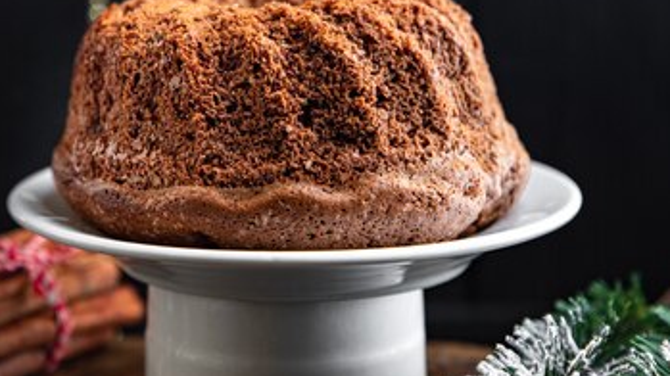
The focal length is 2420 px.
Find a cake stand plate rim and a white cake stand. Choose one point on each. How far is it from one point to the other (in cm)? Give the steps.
Cake stand plate rim: at (498, 236), depth ≈ 108.7 cm
White cake stand: at (288, 344), depth ≈ 112.6 cm
Offset across the image ≈ 10.8 cm
Depth offset = 112.6 − 108.7 = 3.9 cm
Total distance = √(offset across the image² + depth offset²) = √(10.8² + 3.9²) = 11.5 cm
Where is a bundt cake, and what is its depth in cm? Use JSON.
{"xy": [288, 116], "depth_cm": 108.3}
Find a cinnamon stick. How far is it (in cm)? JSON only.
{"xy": [16, 367], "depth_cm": 124.8}
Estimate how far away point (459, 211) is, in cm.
109.5
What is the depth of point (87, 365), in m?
1.302
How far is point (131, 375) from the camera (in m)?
1.288
